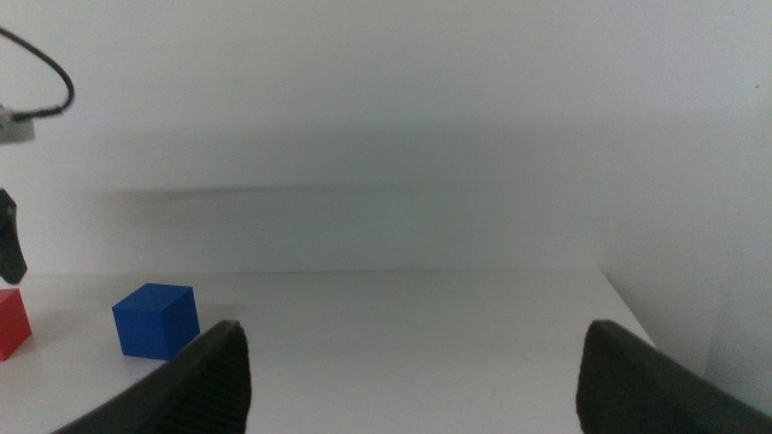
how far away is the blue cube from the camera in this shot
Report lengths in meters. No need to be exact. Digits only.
0.48

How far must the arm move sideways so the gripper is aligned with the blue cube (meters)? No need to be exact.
0.21 to the left

